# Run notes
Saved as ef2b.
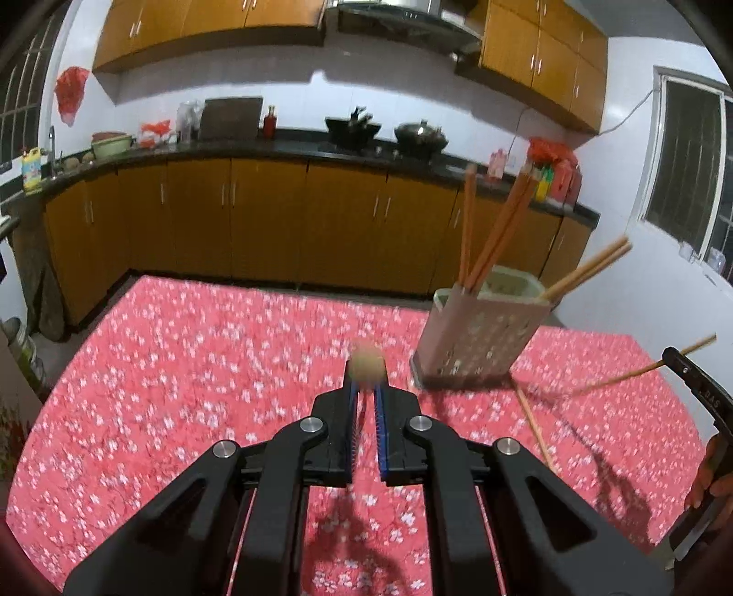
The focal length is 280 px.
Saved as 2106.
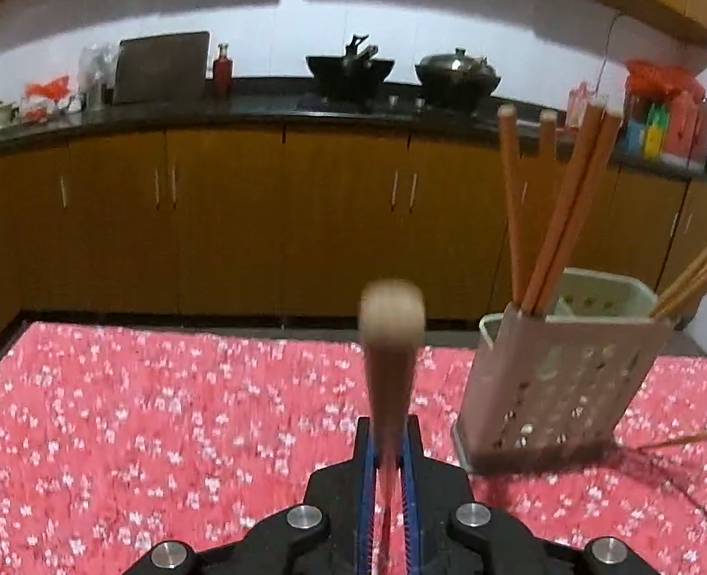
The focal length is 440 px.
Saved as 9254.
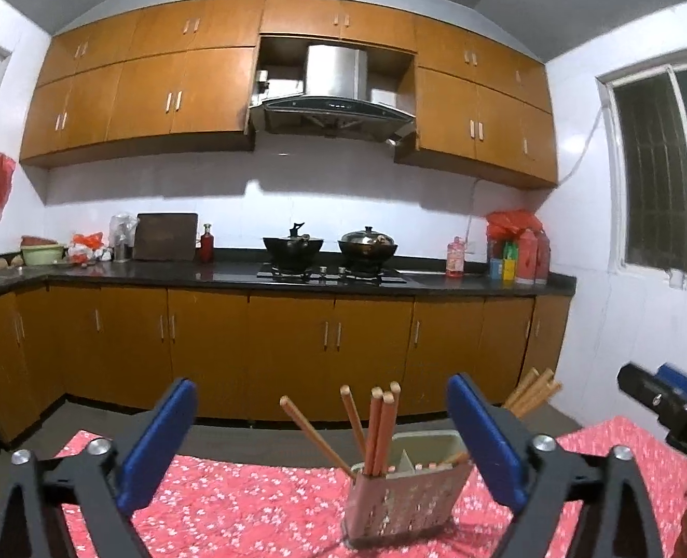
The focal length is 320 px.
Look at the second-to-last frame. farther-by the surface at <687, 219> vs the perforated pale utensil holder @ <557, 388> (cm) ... 117.8
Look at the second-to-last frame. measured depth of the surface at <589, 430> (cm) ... 28.8
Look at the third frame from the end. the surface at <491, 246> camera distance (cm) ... 19.6
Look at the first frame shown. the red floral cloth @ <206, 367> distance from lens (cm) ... 28.4
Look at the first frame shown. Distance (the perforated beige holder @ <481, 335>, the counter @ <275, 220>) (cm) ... 125.0
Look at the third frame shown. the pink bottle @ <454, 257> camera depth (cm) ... 199.8
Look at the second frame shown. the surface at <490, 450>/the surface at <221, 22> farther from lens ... surface at <221, 22>
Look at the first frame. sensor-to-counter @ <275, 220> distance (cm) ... 131.3
